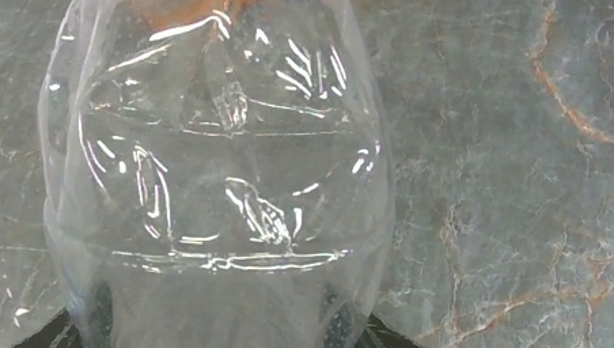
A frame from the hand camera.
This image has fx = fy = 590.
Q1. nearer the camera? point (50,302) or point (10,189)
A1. point (50,302)

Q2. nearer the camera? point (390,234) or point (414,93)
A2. point (390,234)

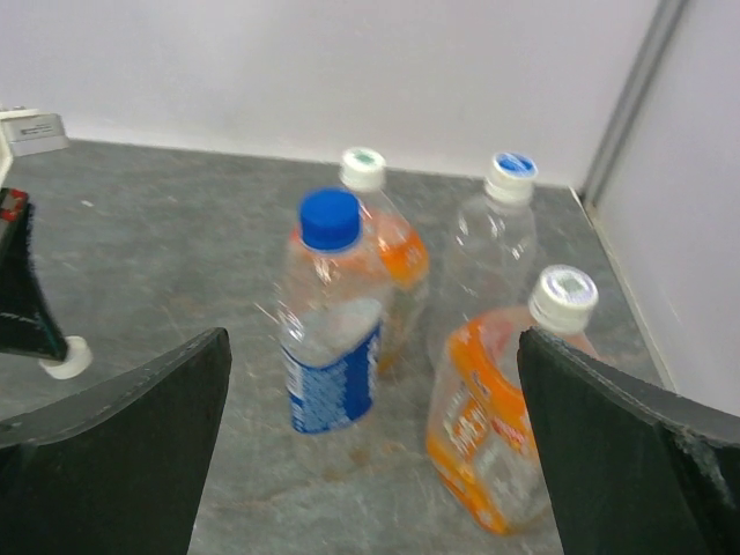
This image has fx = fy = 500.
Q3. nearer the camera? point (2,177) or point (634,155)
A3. point (2,177)

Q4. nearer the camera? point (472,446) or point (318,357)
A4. point (318,357)

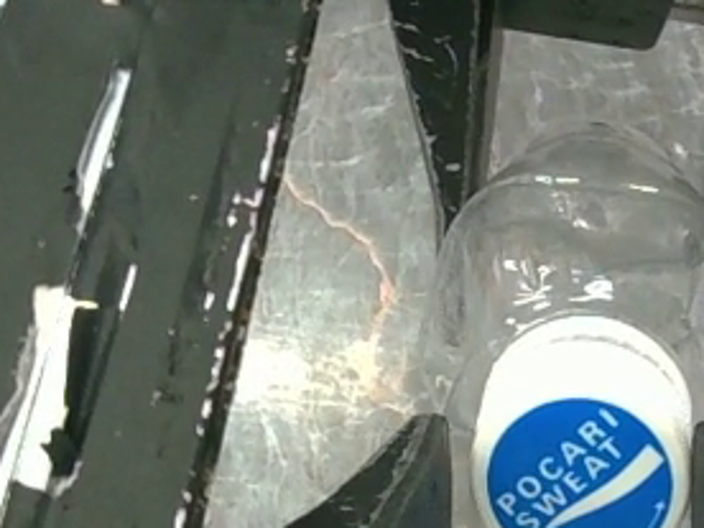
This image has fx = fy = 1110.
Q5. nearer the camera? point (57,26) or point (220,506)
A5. point (220,506)

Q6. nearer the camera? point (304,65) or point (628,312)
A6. point (628,312)

